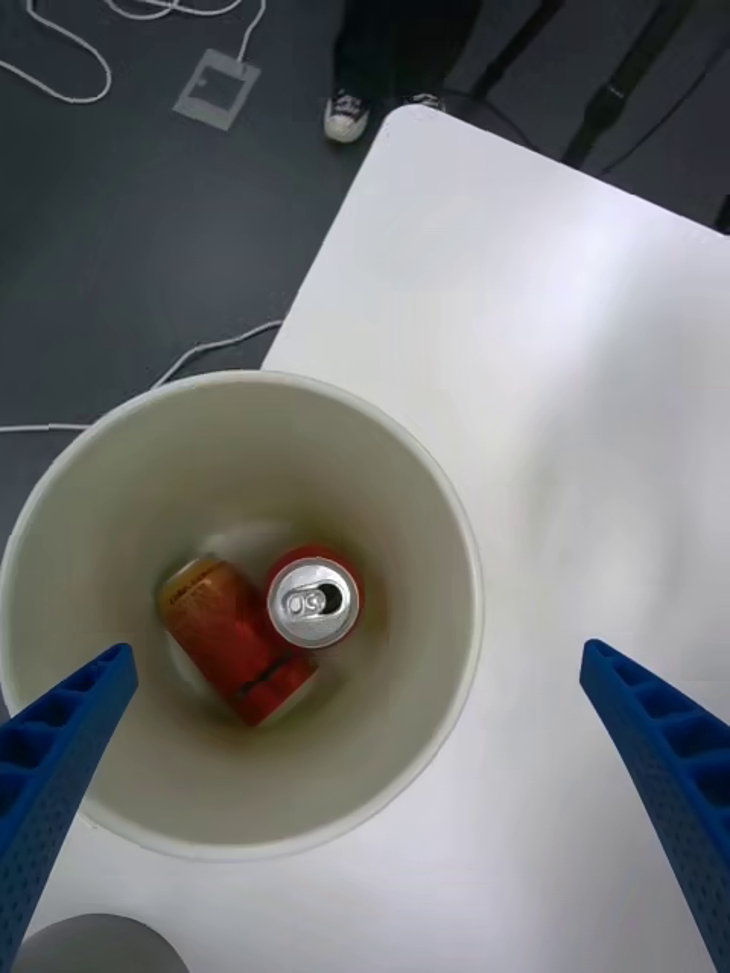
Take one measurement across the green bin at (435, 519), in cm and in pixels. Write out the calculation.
Actual size ≈ 20.5 cm
Opposite edges: (241, 371), (241, 856)
Size in the image = 856 - 371 = 485 px
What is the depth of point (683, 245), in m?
0.656
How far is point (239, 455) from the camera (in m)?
0.353
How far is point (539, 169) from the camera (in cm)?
66.0
